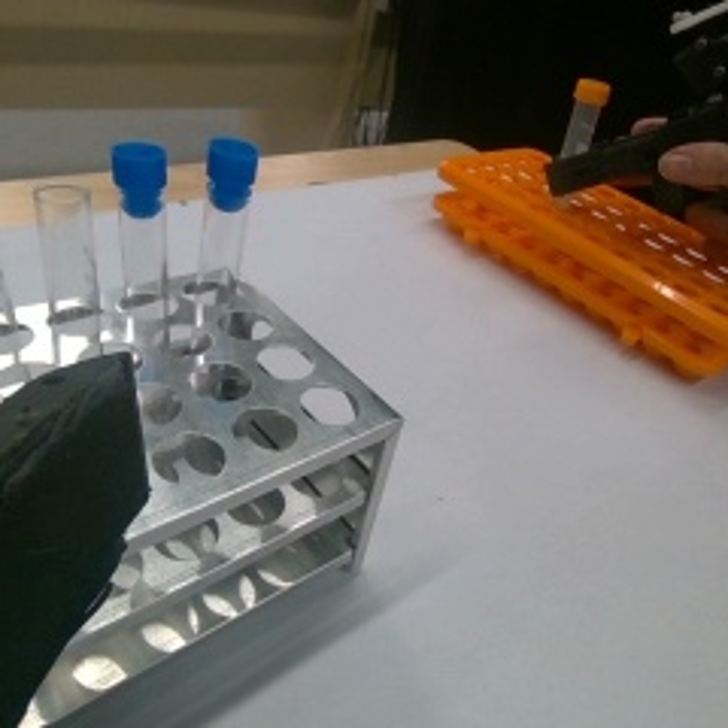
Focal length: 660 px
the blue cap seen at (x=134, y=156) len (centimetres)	2
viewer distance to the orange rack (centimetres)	41
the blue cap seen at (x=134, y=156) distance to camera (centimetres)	19
